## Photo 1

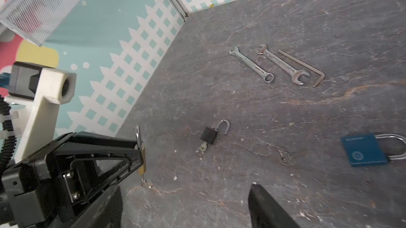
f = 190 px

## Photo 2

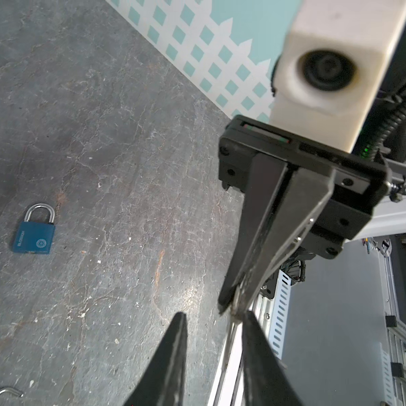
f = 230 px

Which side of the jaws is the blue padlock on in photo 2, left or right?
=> left
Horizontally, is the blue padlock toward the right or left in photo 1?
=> right
